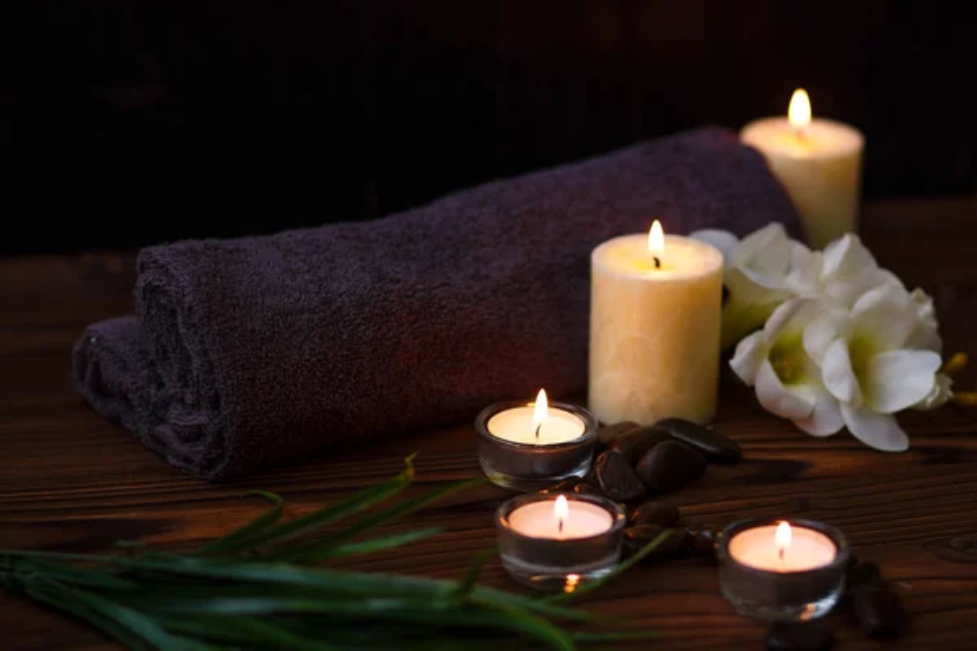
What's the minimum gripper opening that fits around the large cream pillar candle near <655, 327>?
It's about 5.5cm across.
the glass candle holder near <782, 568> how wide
That'd be about 4.6cm.
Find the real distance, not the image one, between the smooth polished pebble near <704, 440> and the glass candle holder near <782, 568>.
My estimate is 12.0cm.
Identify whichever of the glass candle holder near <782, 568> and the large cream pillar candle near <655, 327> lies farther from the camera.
The large cream pillar candle is further.
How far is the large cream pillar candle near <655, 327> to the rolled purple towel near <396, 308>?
Around 11.1cm.
